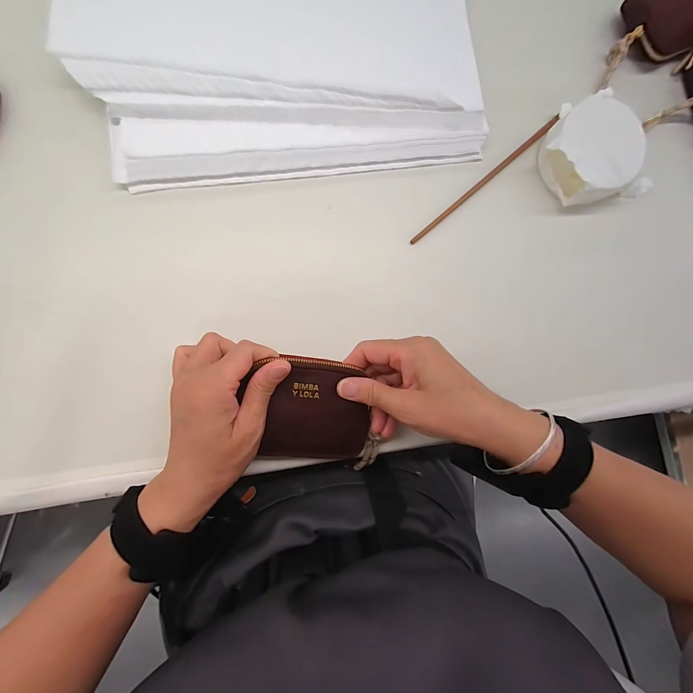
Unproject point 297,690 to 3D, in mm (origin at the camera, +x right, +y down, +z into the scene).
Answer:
(-24, 166, 149)

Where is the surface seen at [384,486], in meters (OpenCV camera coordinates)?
(0.037, 0.137, 0.303)

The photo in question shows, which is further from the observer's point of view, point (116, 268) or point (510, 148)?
point (510, 148)

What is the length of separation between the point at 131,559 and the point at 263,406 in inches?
5.09

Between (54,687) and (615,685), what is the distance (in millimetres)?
318

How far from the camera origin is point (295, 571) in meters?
0.246

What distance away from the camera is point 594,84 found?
0.363 m

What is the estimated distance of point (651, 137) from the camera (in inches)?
14.51

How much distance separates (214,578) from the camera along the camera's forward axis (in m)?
0.274

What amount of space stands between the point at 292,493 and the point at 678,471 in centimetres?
190.4

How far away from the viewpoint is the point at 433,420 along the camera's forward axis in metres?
0.218

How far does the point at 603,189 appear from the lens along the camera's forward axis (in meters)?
0.313

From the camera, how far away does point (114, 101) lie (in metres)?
0.273

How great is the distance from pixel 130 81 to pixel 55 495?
36.7 cm

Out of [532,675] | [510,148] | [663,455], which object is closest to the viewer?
[532,675]

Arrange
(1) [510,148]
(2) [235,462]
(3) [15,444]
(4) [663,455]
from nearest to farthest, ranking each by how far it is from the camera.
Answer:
(2) [235,462], (3) [15,444], (1) [510,148], (4) [663,455]

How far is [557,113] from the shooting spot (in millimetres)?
351

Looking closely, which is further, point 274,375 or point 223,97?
point 223,97

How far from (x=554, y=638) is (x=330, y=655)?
0.429ft

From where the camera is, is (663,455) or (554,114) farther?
(663,455)

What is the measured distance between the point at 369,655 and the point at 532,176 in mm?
440

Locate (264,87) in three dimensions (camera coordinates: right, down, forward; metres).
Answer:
(-0.075, -0.239, 0.285)

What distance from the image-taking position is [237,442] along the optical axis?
223 millimetres
